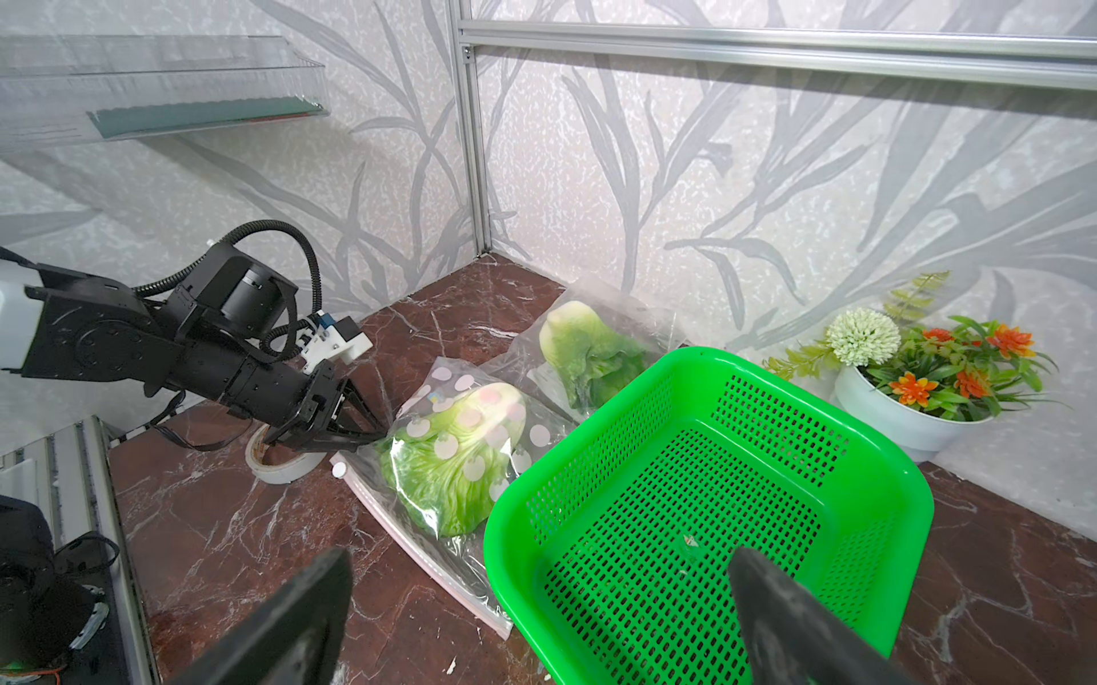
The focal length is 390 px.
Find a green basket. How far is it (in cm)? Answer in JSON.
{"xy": [714, 460], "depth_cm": 48.2}
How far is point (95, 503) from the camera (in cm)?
46.5
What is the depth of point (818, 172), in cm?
46.4
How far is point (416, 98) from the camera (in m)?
0.713
